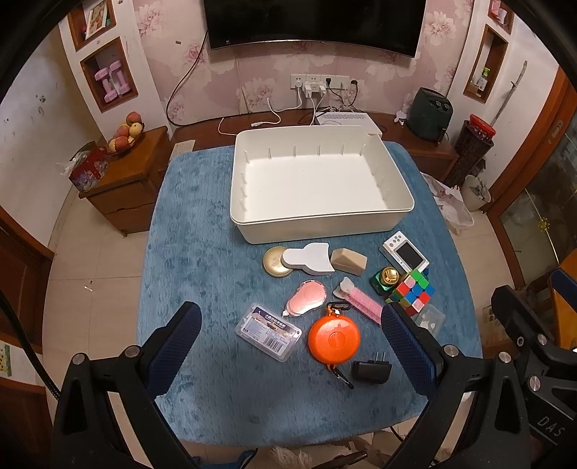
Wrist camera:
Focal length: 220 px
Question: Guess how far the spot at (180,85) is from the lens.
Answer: 88.5 centimeters

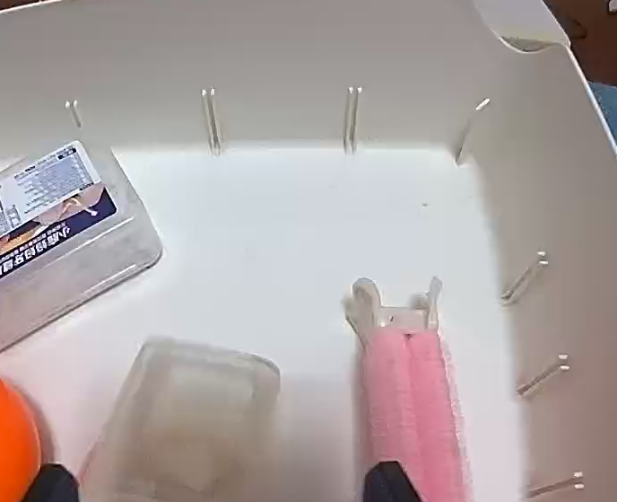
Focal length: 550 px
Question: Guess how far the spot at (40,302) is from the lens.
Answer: 19.0 centimeters

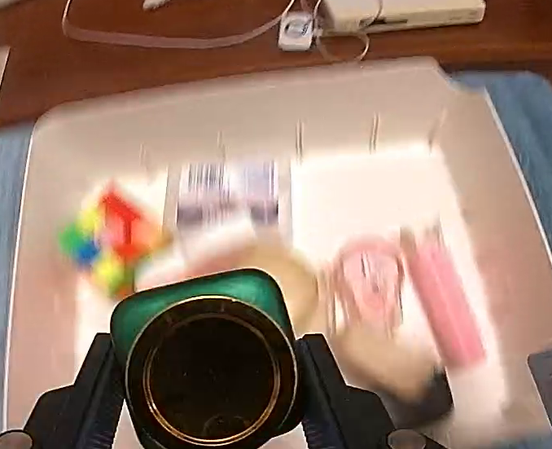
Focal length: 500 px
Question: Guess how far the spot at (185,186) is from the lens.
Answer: 35.0 centimeters

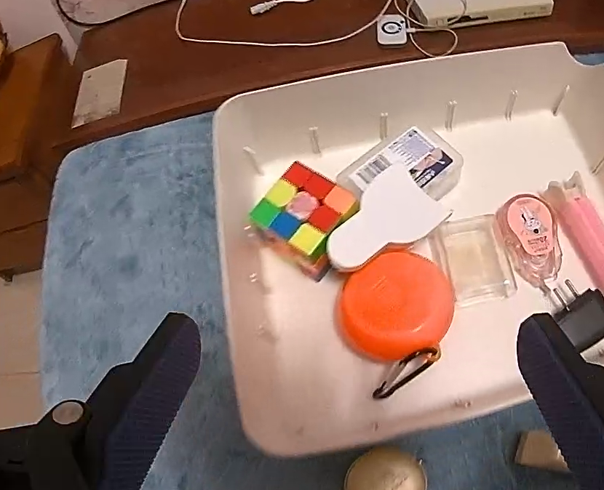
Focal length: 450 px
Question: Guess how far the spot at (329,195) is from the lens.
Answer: 30.6 centimeters

